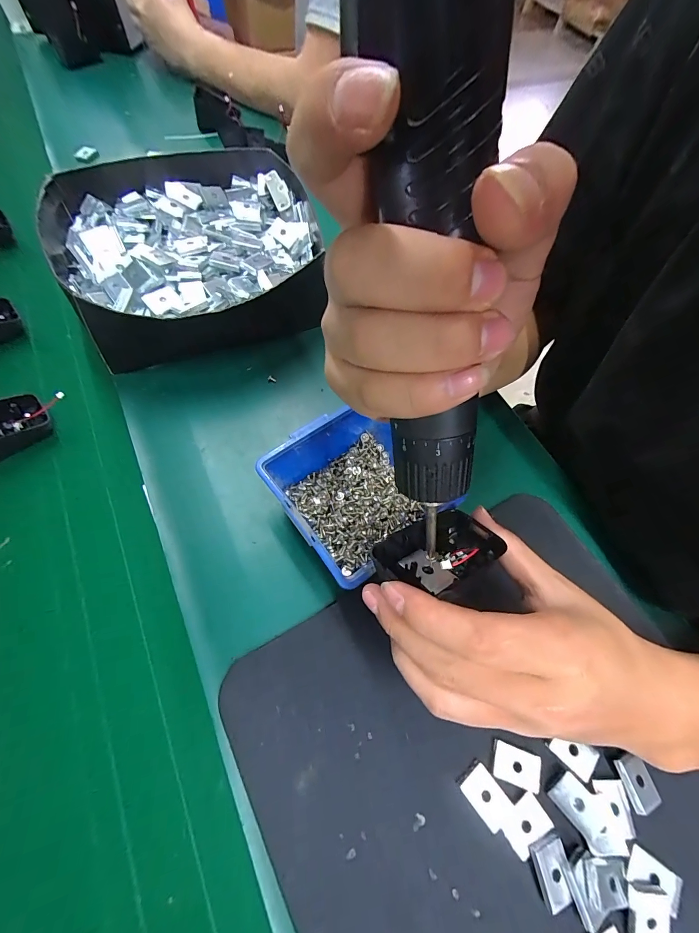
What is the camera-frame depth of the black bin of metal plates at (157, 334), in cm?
37.1
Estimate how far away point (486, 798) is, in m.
0.216
